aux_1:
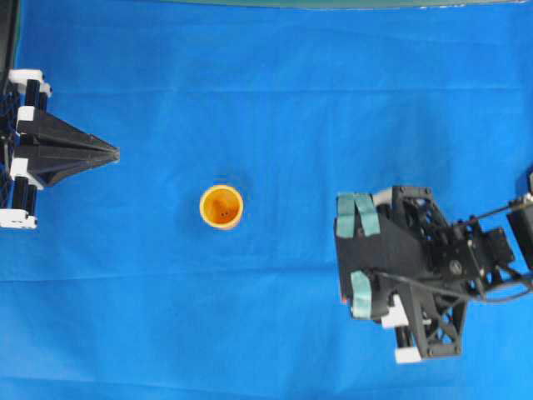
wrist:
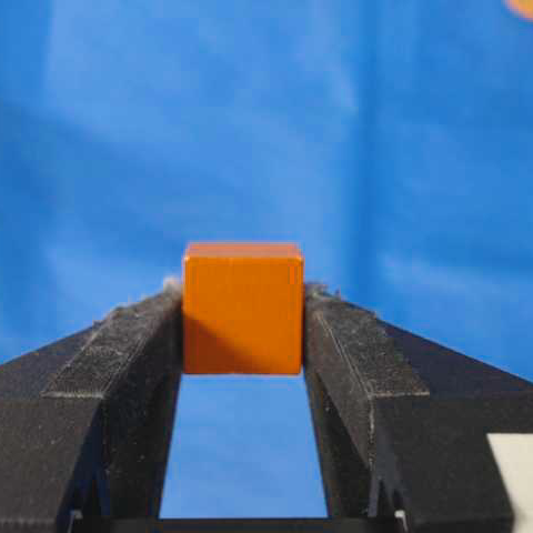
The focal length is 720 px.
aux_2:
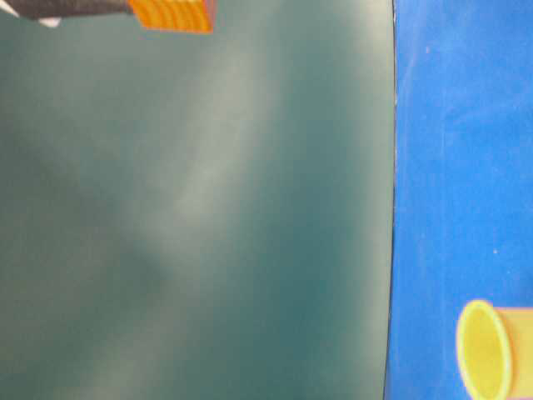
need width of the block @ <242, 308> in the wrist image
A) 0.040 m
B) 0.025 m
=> B
